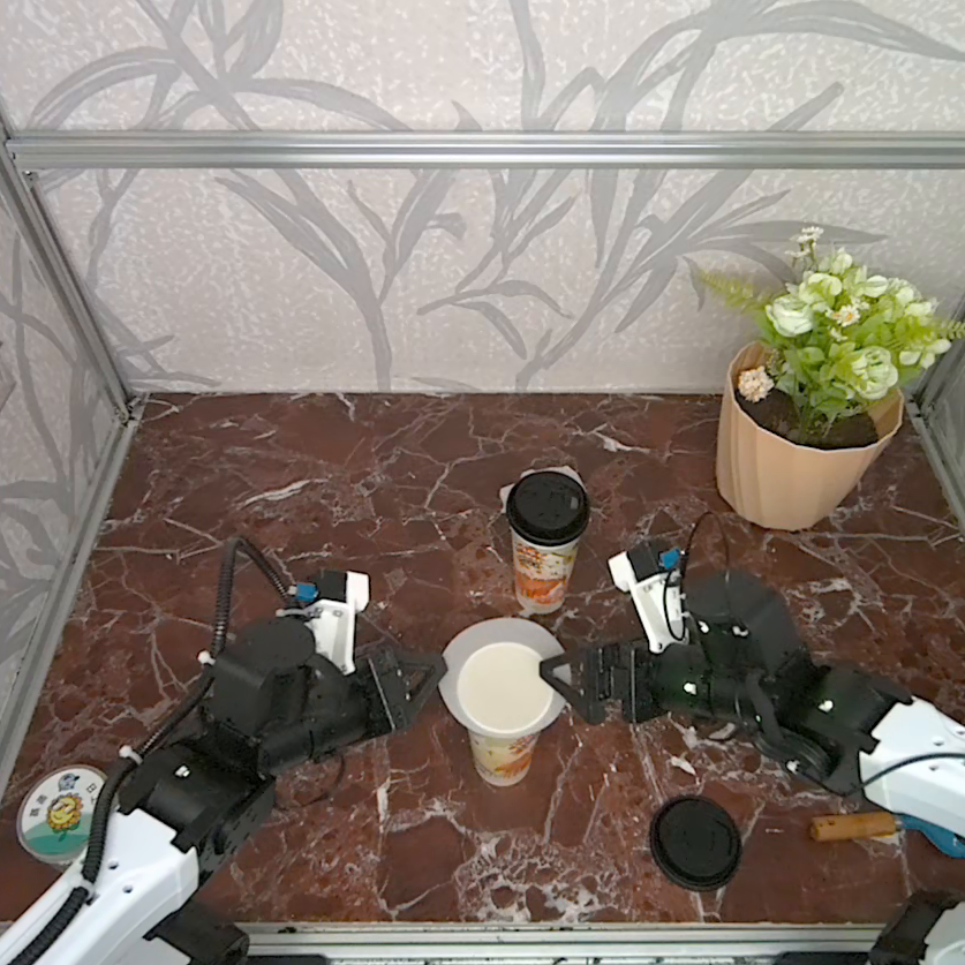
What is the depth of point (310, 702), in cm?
66.3
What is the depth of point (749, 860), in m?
0.832
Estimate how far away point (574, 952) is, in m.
0.789
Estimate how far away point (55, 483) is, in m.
1.116
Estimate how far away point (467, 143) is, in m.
0.965
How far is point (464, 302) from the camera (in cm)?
115.6
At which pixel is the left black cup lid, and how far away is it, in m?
(543, 507), 0.881 m
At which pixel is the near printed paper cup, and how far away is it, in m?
(544, 571), 0.920 m
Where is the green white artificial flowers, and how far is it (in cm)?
(839, 336), 85.3 cm
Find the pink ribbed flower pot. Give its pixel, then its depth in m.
(773, 474), 0.981 m
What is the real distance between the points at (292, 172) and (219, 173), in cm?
8.6
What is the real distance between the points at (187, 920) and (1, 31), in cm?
87.2
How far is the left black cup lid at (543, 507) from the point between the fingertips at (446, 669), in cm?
20.4
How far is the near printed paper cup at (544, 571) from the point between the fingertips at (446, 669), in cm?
19.4
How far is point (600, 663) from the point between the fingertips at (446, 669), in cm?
15.3
